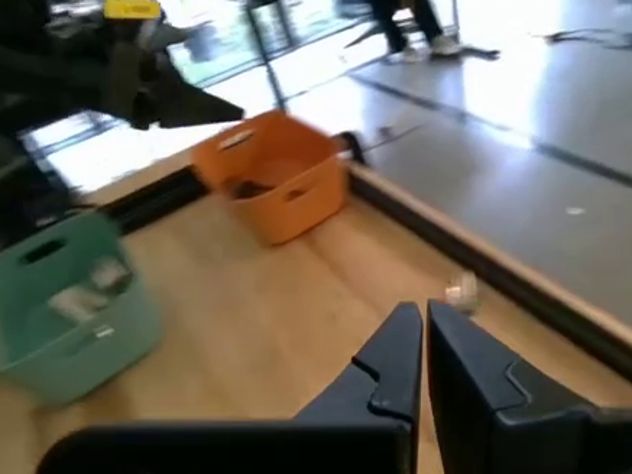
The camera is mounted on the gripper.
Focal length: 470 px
(1) Quick check: how far is the green bin located at <58, 305> from pixel <492, 268>? Tell me briefly.
Solution: Pixel <492, 268> lies at a distance from the green bin located at <58, 305> of about 484 mm.
(2) Please estimate how far pixel <550, 151> lies from pixel <288, 116>. Tell me briefly.
Solution: In the real scene, pixel <550, 151> and pixel <288, 116> are separated by 1736 mm, point to point.
(3) The green bin located at <58, 305> — depth? Tell me briefly.
Solution: The estimated depth of the green bin located at <58, 305> from the camera is 575 mm.
(4) Seen from the camera, which is farther off, pixel <191, 325> or pixel <428, 411>? Tell me briefly.
Solution: Ranking pixel <191, 325> and pixel <428, 411> by depth, the farther comes out as pixel <191, 325>.
(5) How far off is pixel <492, 268> from whoever took this picture? Tell me briefly.
Solution: Pixel <492, 268> is at a depth of 429 mm.
(6) What's the extra depth of pixel <288, 116> beyond pixel <467, 388>? Tell me briefly.
Solution: Pixel <288, 116> is more remote from the camera than pixel <467, 388> by 583 mm.
